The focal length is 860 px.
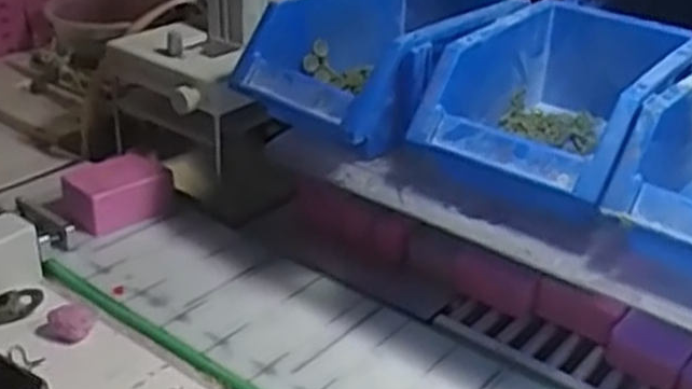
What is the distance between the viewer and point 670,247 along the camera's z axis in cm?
43.6

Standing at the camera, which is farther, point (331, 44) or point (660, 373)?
point (331, 44)

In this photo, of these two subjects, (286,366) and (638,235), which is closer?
(638,235)

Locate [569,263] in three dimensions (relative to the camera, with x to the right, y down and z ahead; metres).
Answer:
(0.120, 0.037, 0.459)

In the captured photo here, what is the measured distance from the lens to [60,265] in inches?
24.21

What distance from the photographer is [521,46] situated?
590mm

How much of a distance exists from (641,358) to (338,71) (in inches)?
11.42

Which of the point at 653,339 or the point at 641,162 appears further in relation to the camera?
the point at 653,339

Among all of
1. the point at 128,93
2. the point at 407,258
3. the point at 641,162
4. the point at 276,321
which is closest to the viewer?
the point at 641,162

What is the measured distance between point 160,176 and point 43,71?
353 mm

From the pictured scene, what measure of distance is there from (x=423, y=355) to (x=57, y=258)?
27.0 cm

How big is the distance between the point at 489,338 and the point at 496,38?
19.6 cm

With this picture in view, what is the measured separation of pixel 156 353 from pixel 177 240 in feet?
0.390

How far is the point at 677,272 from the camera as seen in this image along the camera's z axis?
0.444m

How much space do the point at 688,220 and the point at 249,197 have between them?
0.374 m

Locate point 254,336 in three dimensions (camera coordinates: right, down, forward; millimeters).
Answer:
(-57, 89, 550)

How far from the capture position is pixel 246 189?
0.698m

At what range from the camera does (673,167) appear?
0.483 metres

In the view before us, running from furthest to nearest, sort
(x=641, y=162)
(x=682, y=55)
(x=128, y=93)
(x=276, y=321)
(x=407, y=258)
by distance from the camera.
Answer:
(x=128, y=93)
(x=407, y=258)
(x=276, y=321)
(x=682, y=55)
(x=641, y=162)

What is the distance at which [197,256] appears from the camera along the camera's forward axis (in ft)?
2.051

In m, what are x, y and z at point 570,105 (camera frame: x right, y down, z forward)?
(0.167, -0.067, 0.632)

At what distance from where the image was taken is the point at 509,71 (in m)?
0.570

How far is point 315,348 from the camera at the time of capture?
0.542 metres
